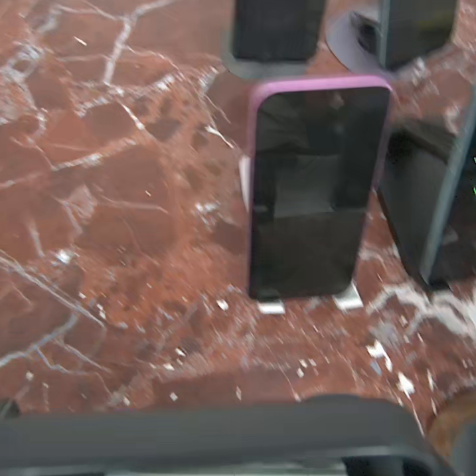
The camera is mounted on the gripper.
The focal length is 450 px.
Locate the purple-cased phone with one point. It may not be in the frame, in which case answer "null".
(314, 190)
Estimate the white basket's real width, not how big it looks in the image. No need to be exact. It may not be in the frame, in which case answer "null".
null
